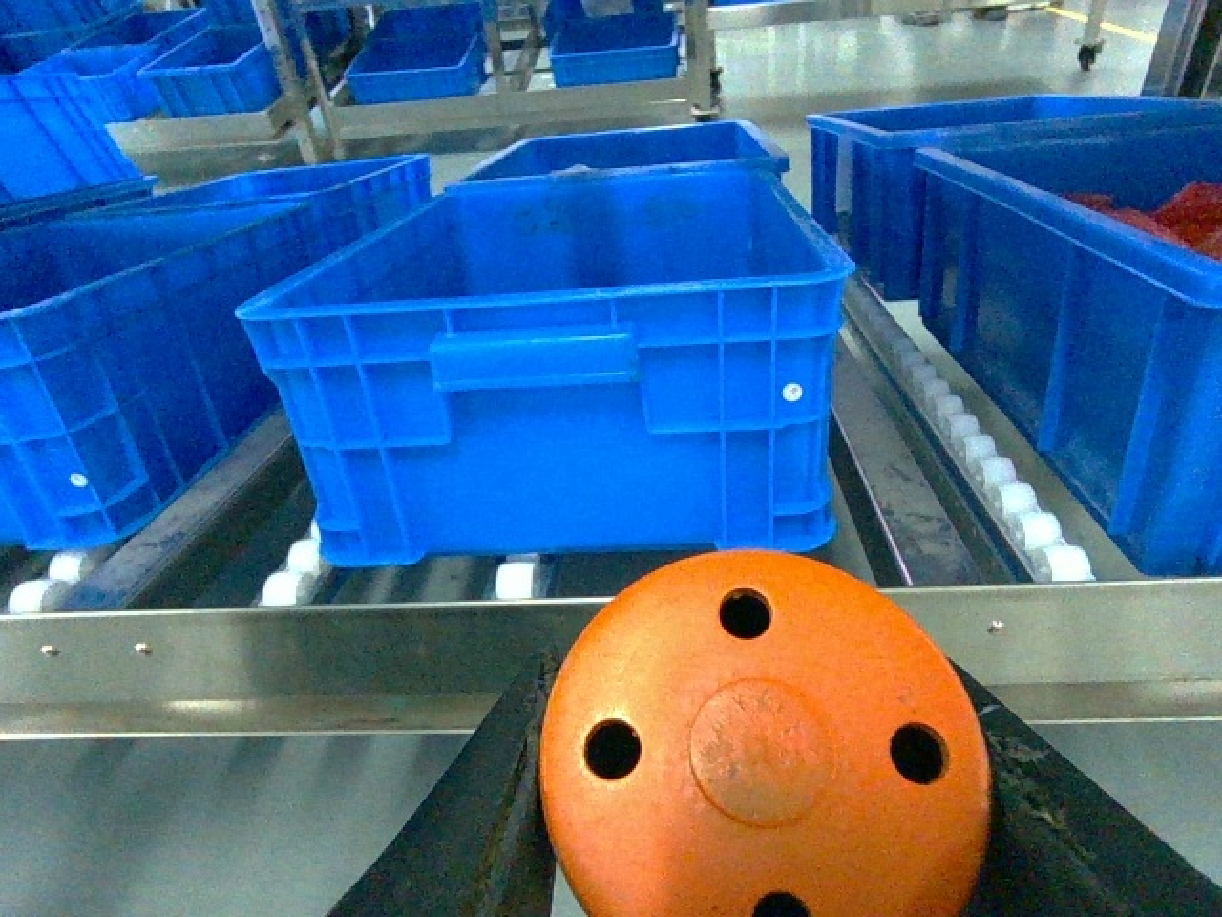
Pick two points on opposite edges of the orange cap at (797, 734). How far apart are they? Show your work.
True span ≈ 4.2 cm
Edges: (543, 734), (980, 734)
Span in pixels = 980 − 543 = 437 px
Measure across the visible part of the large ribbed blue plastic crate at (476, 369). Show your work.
True span ≈ 30.0 cm
Edges: (272, 377), (831, 357)
Span in pixels = √((831 − 272)² + (377 − 357)²) = 559 px
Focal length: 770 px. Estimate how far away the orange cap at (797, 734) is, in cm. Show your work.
Distance from the camera = focal length × true span ÷ span in pixels = 770 × 4.2 ÷ 437 = 7.4 cm
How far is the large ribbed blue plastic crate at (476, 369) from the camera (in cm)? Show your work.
Distance from the camera = focal length × true span ÷ span in pixels = 770 × 30.0 ÷ 559 = 41.3 cm
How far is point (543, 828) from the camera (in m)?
0.07
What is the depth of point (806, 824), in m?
0.07
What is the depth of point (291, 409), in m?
0.43
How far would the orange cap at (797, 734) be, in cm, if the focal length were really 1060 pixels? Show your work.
Distance from the camera = focal length × true span ÷ span in pixels = 1060 × 4.2 ÷ 437 = 10.2 cm
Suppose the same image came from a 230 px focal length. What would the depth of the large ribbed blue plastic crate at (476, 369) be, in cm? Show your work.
Distance from the camera = focal length × true span ÷ span in pixels = 230 × 30.0 ÷ 559 = 12.3 cm
